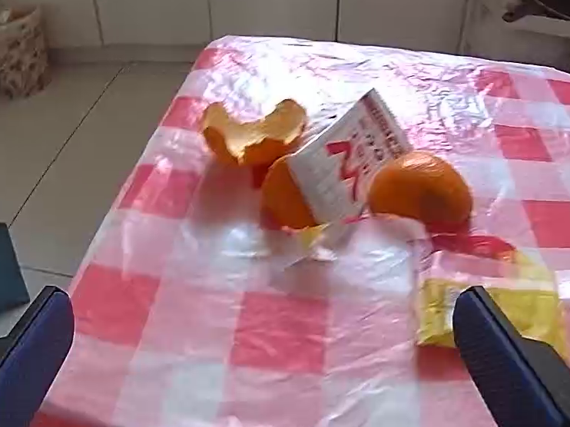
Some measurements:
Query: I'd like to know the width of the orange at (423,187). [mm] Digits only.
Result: 51
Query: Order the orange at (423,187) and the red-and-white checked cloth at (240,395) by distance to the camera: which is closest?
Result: red-and-white checked cloth
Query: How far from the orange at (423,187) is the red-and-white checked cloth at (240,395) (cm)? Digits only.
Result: 19.9
